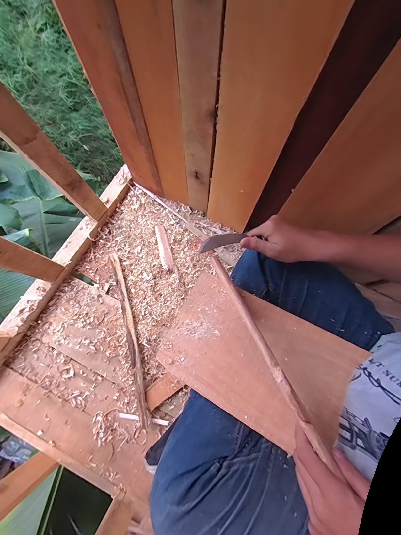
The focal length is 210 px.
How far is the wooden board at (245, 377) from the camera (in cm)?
37.6
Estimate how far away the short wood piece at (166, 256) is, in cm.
60.8
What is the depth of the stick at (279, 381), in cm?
27.0
